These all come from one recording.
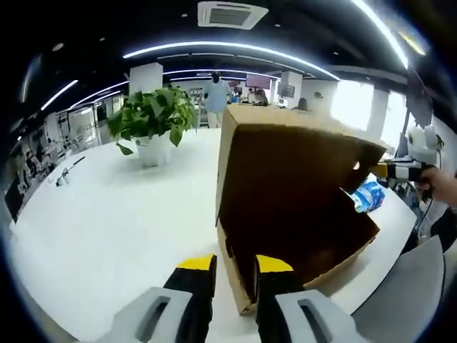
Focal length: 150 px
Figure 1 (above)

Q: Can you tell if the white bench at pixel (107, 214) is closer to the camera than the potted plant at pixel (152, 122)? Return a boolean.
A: True
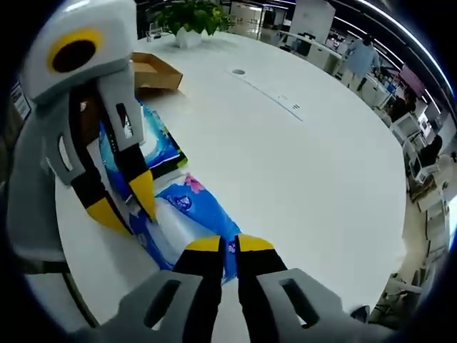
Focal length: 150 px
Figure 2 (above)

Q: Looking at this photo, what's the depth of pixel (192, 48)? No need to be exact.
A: 0.54 m
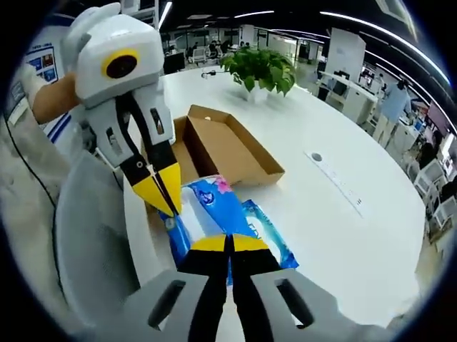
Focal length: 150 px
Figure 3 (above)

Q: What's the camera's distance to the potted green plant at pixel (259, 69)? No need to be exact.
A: 0.55 m
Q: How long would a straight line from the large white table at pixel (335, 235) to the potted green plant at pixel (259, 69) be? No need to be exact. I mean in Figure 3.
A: 0.67 m
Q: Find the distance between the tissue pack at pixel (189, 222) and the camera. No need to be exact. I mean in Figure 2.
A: 0.13 m
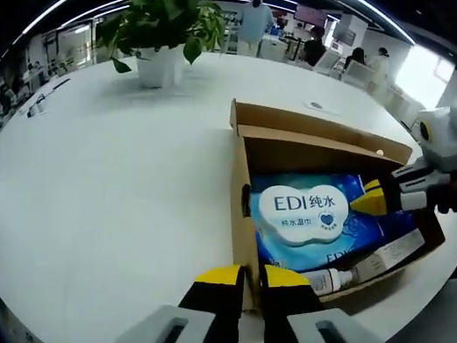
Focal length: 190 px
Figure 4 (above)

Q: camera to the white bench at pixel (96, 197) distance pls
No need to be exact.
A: 0.22 m
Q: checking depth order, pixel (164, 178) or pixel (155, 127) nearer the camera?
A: Pixel (164, 178)
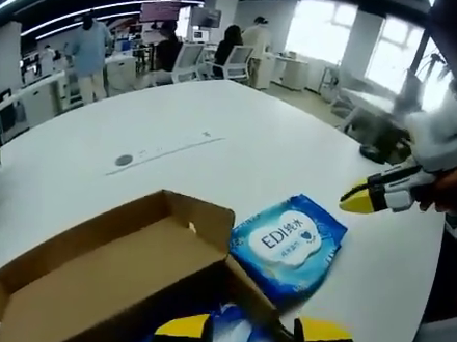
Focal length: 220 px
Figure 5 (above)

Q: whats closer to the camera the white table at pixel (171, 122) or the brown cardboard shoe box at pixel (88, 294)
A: The brown cardboard shoe box
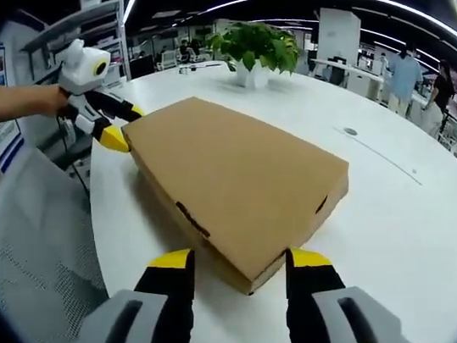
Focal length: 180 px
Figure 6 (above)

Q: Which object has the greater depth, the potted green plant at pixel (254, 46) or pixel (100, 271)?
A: The potted green plant at pixel (254, 46)
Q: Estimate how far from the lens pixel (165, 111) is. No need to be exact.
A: 0.27 m
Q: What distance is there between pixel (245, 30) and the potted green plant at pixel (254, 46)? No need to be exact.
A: 0.08 m
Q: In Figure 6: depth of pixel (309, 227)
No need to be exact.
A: 0.12 m
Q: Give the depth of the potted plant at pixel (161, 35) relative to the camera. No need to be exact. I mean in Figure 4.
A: 0.32 m
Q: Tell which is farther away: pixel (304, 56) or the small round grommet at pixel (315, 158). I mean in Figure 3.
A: Pixel (304, 56)
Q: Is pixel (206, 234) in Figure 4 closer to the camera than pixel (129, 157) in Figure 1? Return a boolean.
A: True
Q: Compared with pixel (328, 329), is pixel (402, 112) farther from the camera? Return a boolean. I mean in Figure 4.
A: True
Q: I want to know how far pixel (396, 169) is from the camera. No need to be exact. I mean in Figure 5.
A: 0.23 m
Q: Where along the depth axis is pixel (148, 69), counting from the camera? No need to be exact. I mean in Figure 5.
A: 2.43 m
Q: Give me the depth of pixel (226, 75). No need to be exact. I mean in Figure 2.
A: 0.38 m
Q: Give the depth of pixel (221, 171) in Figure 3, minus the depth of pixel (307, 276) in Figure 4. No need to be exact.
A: 0.15 m
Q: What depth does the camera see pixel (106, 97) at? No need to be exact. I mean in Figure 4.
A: 0.43 m
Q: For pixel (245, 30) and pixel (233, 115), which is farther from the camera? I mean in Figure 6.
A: Pixel (245, 30)
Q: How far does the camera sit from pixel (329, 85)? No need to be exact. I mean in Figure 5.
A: 3.94 m
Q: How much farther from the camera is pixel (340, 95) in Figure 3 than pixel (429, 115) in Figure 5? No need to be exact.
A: 2.80 m
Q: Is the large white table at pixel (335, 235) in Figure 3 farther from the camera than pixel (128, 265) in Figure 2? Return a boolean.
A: True
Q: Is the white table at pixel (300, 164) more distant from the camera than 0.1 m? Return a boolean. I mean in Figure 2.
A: True
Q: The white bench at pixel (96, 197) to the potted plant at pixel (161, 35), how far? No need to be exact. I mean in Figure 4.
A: 0.37 m
